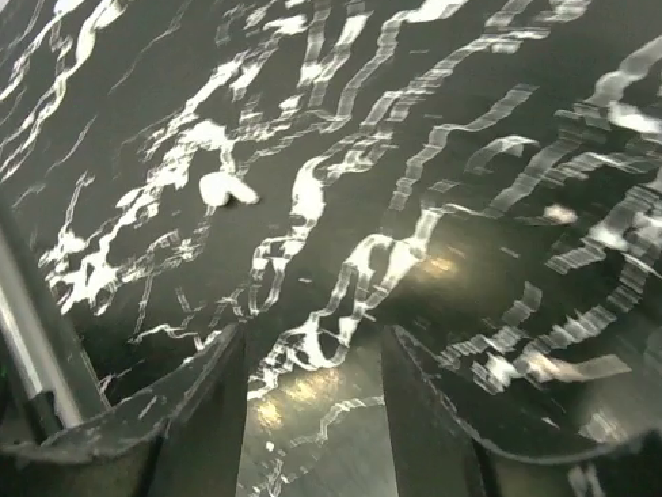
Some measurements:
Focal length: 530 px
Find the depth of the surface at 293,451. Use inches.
The distance from the camera to the surface at 293,451 comes out to 10.3 inches.
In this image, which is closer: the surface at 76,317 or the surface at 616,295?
When the surface at 76,317 and the surface at 616,295 are compared by distance to the camera, the closer is the surface at 616,295.
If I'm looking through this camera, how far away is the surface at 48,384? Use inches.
Along the camera's viewing axis, the surface at 48,384 is 13.4 inches out.
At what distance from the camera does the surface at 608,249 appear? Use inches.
The surface at 608,249 appears at a camera distance of 8.7 inches.
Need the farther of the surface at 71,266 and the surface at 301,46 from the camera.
Looking at the surface at 71,266 and the surface at 301,46, the one further back is the surface at 71,266.
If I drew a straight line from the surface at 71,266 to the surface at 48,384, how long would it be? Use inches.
The actual distance between the surface at 71,266 and the surface at 48,384 is close to 3.1 inches.
